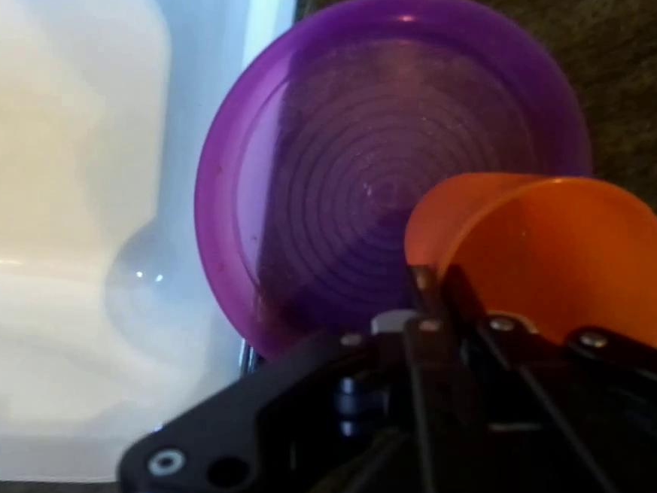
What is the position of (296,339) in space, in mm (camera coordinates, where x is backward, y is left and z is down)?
(-275, 16, 47)

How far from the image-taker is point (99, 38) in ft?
1.393

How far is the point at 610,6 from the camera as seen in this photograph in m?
0.267

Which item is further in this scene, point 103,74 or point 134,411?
point 103,74

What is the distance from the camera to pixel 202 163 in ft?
0.764

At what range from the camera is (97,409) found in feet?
1.185

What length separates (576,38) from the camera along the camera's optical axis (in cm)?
26.8

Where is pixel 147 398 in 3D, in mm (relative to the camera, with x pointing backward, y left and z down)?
(-357, 117, 98)

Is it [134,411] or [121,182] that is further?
[121,182]

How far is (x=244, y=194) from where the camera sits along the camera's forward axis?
0.852 feet

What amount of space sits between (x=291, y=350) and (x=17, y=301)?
404mm

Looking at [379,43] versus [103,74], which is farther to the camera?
[103,74]

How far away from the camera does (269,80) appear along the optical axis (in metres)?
0.242

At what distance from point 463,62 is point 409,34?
0.099ft

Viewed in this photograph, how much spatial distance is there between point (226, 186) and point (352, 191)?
0.197ft

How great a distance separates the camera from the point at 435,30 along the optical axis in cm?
24.7

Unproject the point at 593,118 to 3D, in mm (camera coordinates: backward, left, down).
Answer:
(-281, -135, -65)

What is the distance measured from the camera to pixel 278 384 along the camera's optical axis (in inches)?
4.10

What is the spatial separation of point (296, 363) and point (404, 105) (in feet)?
0.586

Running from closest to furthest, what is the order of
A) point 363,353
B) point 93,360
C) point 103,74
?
1. point 363,353
2. point 93,360
3. point 103,74

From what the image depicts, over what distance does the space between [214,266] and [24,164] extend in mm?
279

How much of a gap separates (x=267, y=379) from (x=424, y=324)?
41 millimetres

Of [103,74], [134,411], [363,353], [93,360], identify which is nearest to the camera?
[363,353]
